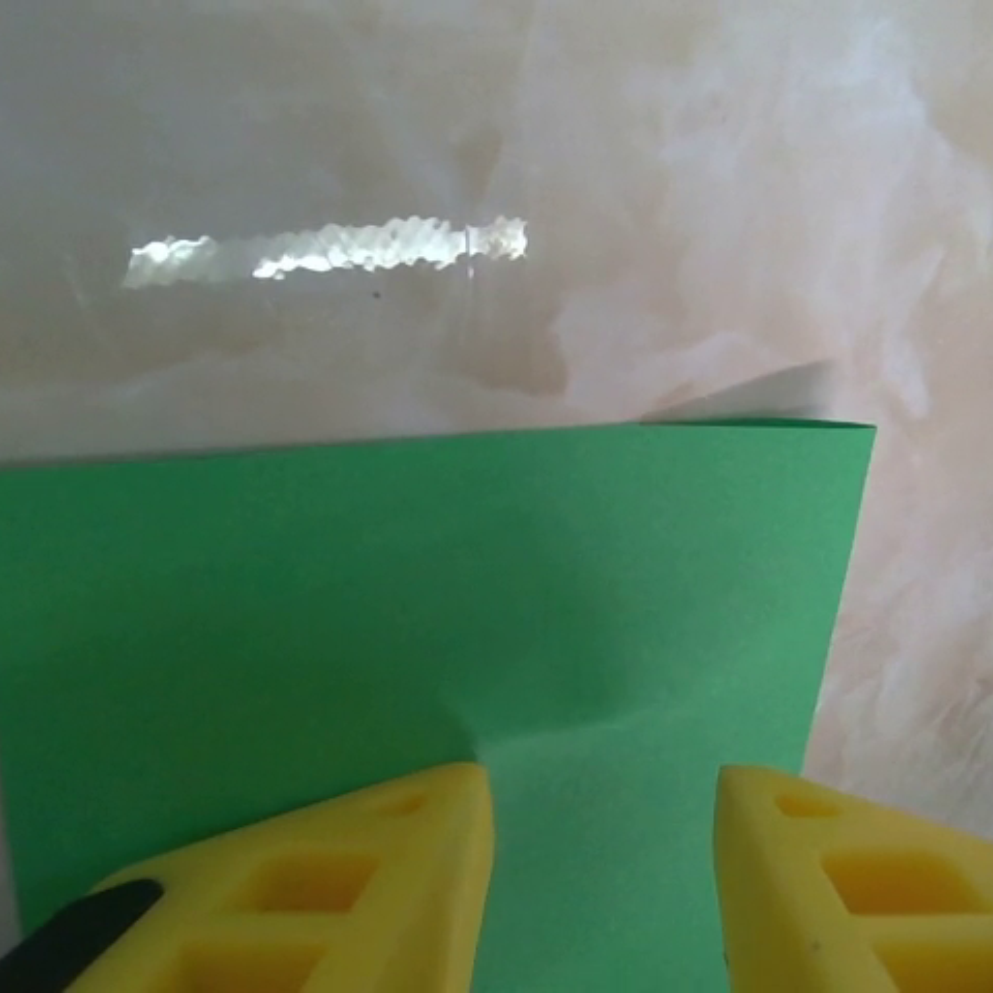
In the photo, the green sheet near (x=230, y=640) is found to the left of the gripper.
